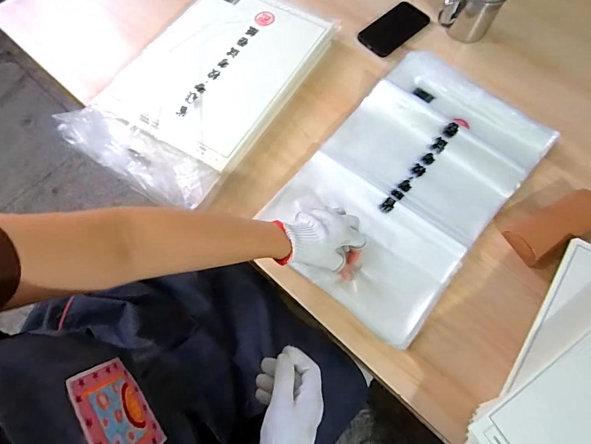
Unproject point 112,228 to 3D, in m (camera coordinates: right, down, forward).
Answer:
(-0.173, 0.006, 0.349)

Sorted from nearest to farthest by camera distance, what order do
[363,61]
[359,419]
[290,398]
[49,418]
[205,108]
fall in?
[49,418] < [290,398] < [205,108] < [363,61] < [359,419]

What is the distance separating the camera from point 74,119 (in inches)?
23.46

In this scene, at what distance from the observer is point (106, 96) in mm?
648

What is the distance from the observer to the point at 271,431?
1.297 feet

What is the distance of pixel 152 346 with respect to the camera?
1.473ft

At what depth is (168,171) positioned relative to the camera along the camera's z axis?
59.5 cm

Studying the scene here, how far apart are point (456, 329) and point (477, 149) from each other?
11.39 inches

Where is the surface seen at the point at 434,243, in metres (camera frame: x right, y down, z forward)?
(0.210, 0.032, 0.559)

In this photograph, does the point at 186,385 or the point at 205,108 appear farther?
the point at 205,108

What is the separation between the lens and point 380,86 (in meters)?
0.659

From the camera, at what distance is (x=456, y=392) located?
499mm

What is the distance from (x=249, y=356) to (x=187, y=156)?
0.339m

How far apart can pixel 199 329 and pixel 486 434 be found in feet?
1.317

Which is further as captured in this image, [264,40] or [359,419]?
[359,419]

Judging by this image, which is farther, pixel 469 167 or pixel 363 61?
pixel 363 61

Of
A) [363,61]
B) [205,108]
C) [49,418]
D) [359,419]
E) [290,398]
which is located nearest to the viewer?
[49,418]

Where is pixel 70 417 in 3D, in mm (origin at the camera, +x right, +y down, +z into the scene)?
(-143, 124, 234)

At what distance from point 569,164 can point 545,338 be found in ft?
1.101

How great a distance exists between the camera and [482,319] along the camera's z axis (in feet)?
1.759

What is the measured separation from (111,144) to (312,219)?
0.347 m

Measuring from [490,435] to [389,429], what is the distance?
89.2 centimetres

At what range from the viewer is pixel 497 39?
0.730m
